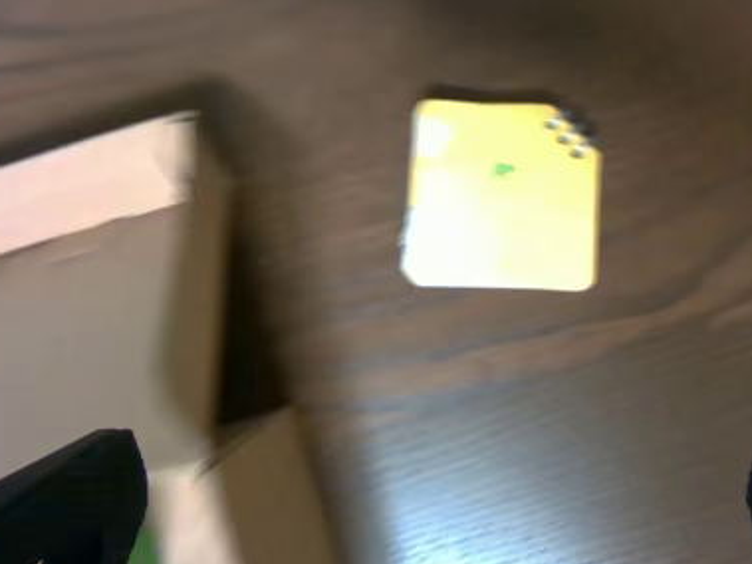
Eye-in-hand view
Please say distance from gripper finger tip until the box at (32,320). Measure in centimetres. Distance is 23.3 cm.
